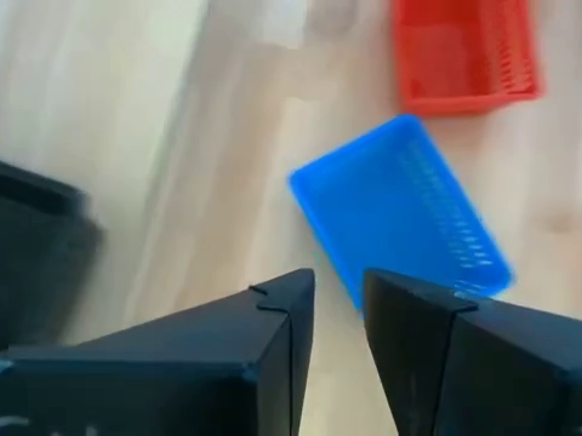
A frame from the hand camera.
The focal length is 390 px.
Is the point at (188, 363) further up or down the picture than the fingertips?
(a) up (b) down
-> b
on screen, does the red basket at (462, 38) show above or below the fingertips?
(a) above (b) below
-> a
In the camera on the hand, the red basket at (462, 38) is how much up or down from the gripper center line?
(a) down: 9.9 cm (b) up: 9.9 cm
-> b
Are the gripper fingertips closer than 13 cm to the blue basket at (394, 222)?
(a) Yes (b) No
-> b
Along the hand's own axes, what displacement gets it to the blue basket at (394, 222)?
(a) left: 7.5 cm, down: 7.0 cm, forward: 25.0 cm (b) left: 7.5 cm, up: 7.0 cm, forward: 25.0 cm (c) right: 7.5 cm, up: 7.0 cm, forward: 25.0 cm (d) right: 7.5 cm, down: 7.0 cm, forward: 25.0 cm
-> d
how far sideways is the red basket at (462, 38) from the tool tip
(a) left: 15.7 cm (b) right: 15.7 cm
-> b
